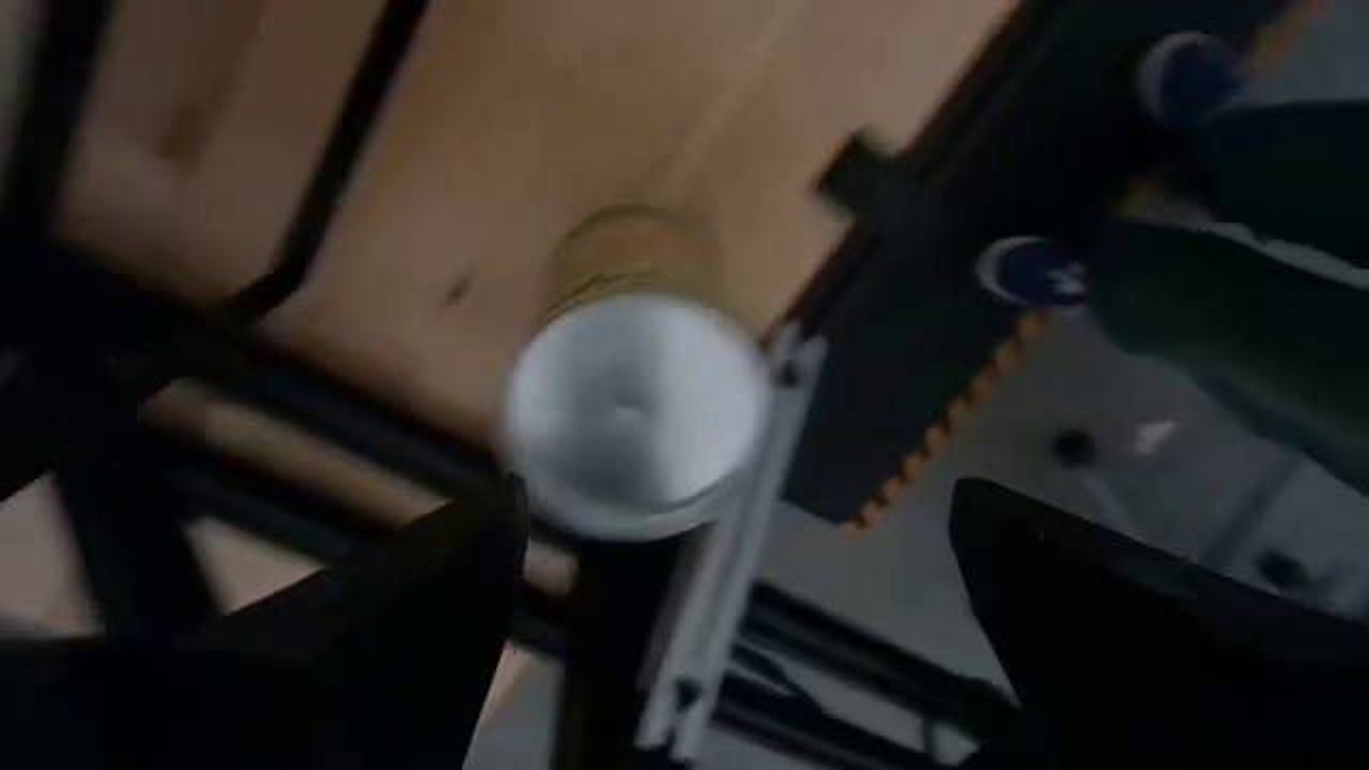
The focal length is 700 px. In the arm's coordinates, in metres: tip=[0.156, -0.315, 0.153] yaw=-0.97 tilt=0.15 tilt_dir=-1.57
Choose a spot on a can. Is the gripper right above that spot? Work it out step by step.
Can: pixel (638, 381)
Spot straight below the gripper: (697, 356)
Offset right in the picture ≈ -0.015 m
Offset up in the picture ≈ -0.006 m
Picture right, in the arm's axes = (cos(yaw), sin(yaw)) = (cos(-0.97), sin(-0.97)) = (0.565, -0.825)
Picture up, in the arm's axes = (-sin(yaw), cos(yaw)) = (0.825, 0.565)
Move = offset right * picture right + offset up * picture up = -0.015 * (0.565, -0.825) + (-0.006) * (0.825, 0.565) = (-0.013, 0.009) m
New position = tip + move = (0.156, -0.315) + (-0.013, 0.009) = (0.143, -0.306) m
Length of the move = sqrt((-0.013)^2 + 0.009^2) = 0.016 m
Lined up (within 0.02 m)? 0.016 < 0.02, so yes
